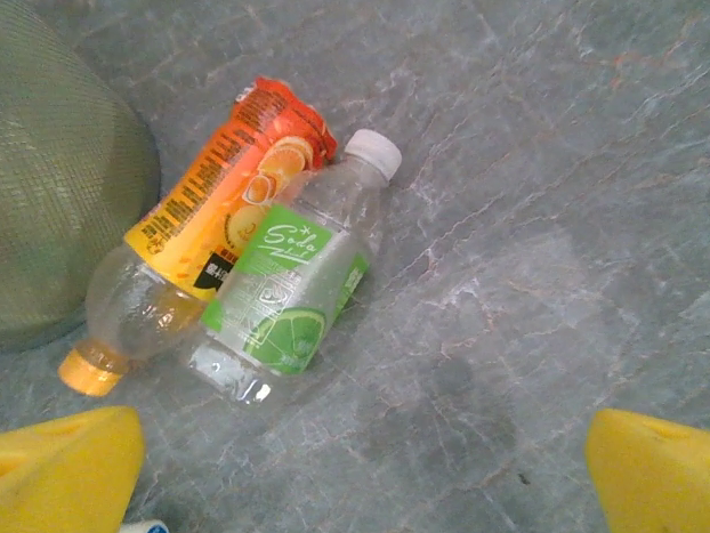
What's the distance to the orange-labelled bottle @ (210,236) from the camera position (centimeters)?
About 24 centimeters.
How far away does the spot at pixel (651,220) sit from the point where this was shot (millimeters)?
About 250 millimeters.
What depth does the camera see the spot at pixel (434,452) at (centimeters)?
Maybe 24 centimeters.
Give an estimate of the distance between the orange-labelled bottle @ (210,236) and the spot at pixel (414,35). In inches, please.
About 8 inches.
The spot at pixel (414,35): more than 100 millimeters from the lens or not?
Yep
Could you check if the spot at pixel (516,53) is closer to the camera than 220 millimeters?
Nope
